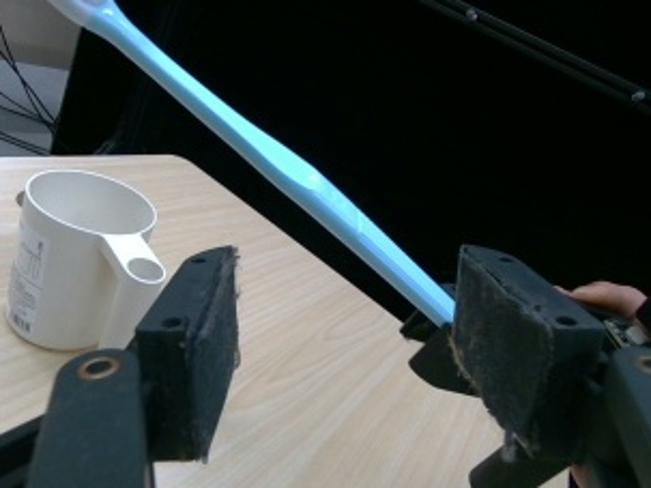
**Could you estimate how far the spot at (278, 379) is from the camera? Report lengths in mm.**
around 371 millimetres

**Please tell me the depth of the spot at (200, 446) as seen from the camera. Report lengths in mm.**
around 73 millimetres

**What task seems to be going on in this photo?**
Handling a toothbrush with grippers, perhaps to put it in the cup

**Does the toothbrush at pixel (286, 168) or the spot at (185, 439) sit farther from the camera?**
the toothbrush at pixel (286, 168)

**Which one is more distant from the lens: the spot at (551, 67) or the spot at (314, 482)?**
the spot at (551, 67)

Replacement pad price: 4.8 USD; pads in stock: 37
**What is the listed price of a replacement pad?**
4.8 USD

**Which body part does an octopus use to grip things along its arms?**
An octopus grips things with the suckers on its arms.

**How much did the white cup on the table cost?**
Can't tell from the photo

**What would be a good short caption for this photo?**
A blue toothbrush is held up near a white cup on a light wooden table.

